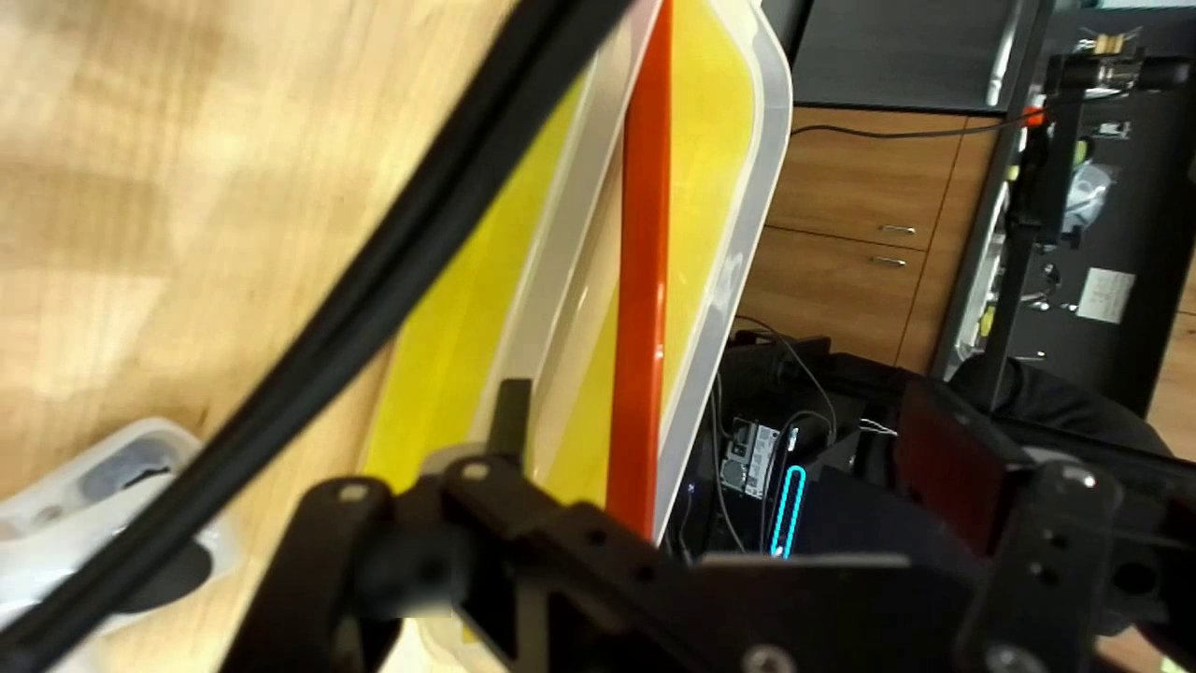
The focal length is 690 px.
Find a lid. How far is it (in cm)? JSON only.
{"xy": [640, 299], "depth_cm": 18.2}
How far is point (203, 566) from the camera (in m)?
0.15
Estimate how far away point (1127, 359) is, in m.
2.38
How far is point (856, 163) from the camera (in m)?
2.47
